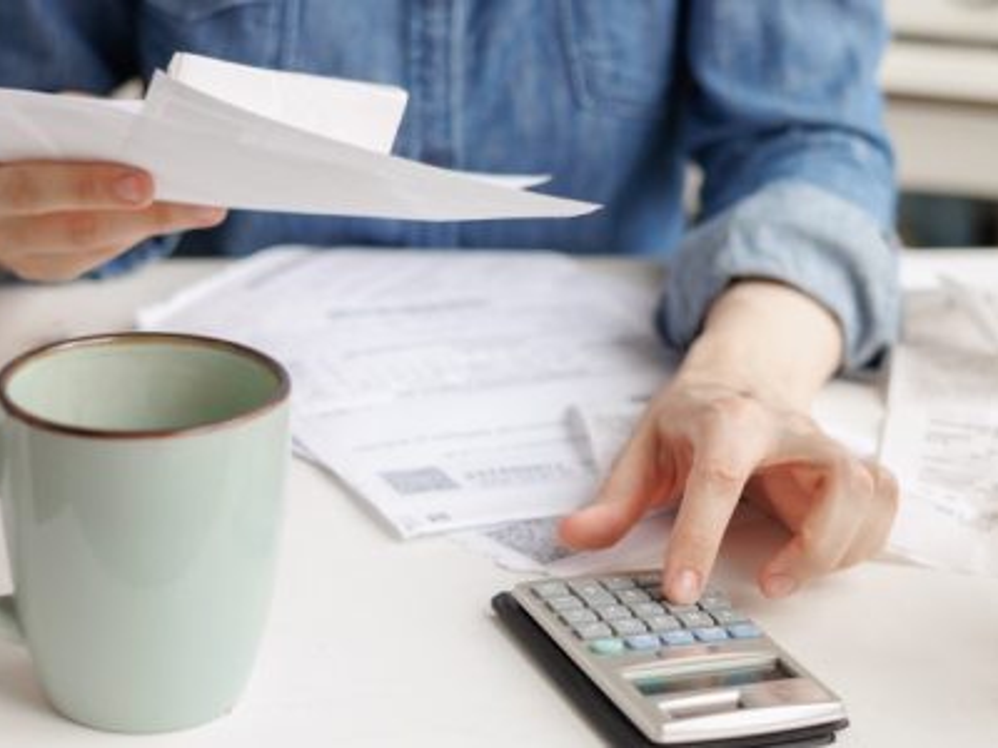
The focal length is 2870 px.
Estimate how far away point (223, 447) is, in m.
0.856
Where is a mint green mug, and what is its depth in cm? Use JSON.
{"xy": [123, 522], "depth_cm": 85.6}
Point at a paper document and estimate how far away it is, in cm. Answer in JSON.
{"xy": [248, 143], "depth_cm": 93.5}
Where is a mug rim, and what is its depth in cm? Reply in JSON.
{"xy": [140, 340], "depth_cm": 91.4}
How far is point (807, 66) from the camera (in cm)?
140.2
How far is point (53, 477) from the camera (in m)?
0.853
